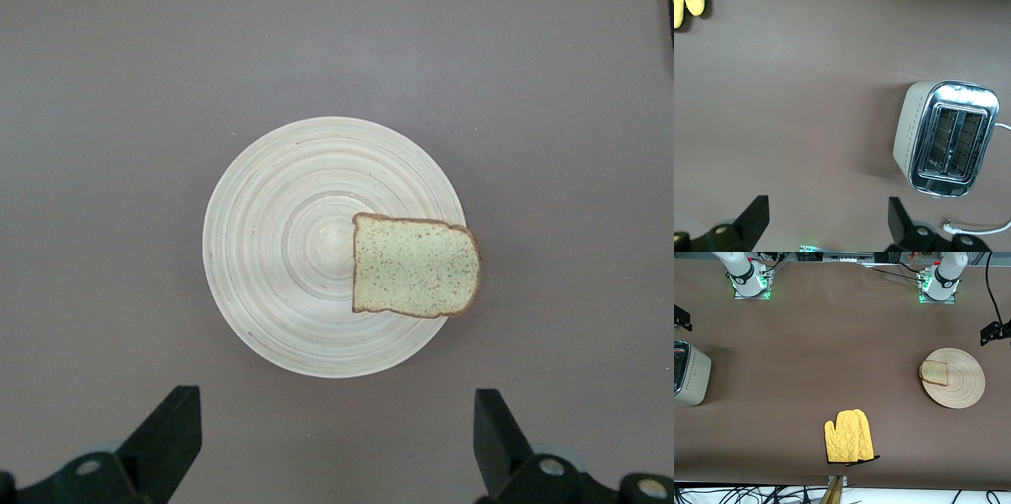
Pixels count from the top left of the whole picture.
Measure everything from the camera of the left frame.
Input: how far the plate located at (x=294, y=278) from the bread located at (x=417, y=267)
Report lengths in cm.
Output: That's roughly 14.9cm.
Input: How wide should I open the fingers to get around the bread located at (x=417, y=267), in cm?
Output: The bread located at (x=417, y=267): about 14.1cm.
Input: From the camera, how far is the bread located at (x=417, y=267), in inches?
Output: I'd say 20.2in.
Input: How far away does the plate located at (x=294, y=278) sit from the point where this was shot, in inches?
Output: About 21.7in.
